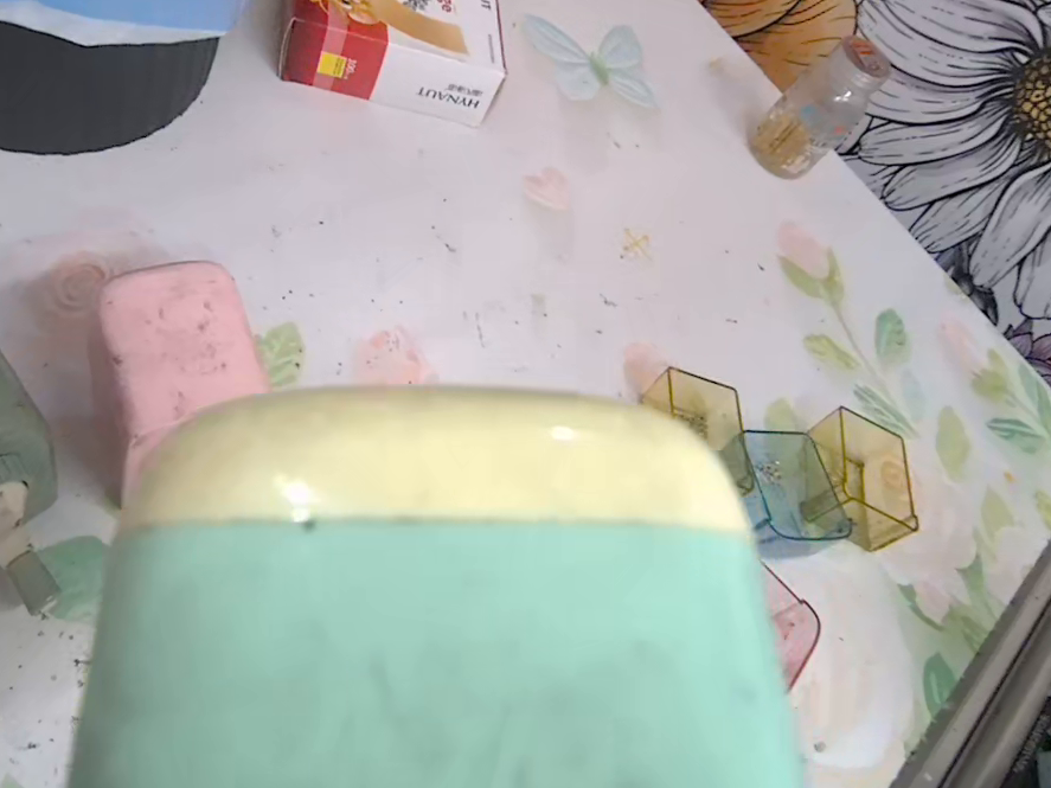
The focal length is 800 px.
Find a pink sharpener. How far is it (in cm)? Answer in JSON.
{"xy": [173, 319], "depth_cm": 29.2}
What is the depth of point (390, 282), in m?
0.436
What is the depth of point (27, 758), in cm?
27.7
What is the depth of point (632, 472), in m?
0.062
